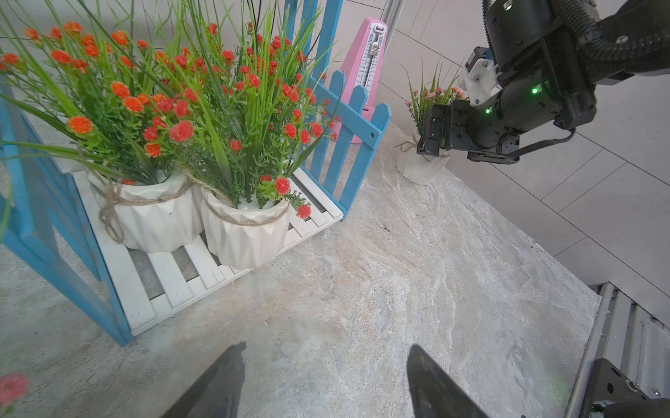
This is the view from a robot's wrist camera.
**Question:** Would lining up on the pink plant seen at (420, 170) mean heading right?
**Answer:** yes

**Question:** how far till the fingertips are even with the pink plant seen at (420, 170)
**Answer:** 38.2 cm

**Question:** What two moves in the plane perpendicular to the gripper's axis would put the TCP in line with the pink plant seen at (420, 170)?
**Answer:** right: 18.0 cm / down: 4.5 cm

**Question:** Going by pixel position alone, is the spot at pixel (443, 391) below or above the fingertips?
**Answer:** below

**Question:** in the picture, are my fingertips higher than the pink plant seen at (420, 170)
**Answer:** no

